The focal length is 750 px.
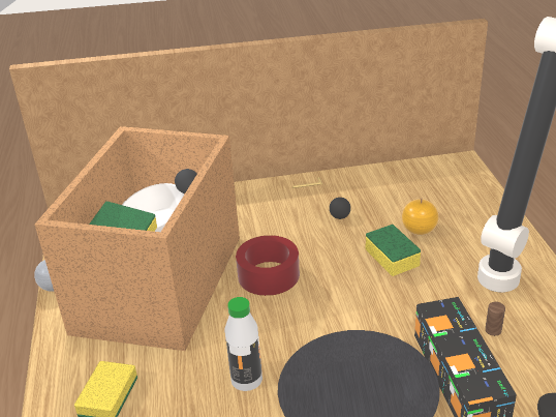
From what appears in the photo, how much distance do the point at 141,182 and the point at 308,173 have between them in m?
0.38

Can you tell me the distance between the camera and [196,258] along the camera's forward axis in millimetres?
1196

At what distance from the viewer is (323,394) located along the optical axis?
1.09 m

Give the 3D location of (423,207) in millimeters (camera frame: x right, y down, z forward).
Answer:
(267, -2, 1366)

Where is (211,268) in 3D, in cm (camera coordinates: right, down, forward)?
(-11.2, 10.1, 127.2)

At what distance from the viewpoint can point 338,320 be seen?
122.1 cm

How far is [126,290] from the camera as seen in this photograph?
3.734 ft

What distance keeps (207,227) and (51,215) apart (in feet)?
0.80

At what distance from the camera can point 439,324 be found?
1101 millimetres

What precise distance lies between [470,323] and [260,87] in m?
0.67

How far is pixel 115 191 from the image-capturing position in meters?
1.32

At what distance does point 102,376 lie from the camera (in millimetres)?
1114

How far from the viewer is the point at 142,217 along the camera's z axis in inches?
47.54

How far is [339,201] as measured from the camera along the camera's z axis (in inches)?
56.44

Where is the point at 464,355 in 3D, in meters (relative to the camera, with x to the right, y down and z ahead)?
(0.264, 0.208, 1.046)
